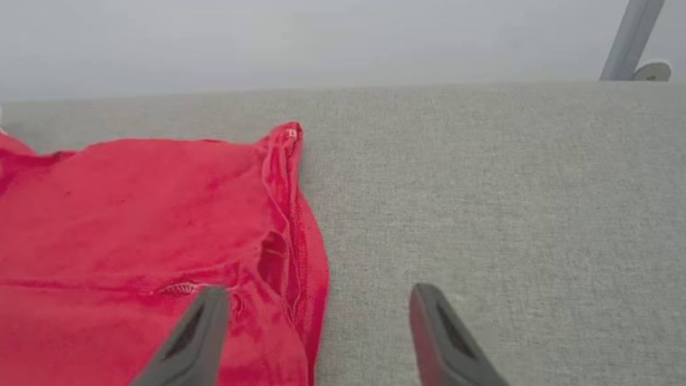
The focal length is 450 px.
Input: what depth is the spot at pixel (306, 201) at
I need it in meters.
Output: 0.287 meters
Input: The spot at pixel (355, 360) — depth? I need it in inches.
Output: 8.4 inches
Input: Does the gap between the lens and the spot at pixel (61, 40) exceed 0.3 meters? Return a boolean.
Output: true
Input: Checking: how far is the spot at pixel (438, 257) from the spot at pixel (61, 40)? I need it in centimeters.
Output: 55.0 centimeters
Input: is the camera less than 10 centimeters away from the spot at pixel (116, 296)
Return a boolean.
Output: false
